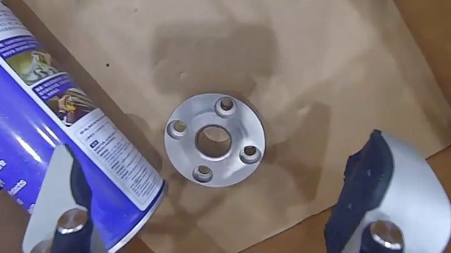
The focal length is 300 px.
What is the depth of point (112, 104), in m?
0.190
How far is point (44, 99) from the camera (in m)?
0.138
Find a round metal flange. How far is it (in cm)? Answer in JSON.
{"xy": [215, 141], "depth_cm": 17.4}
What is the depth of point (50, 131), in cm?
13.6
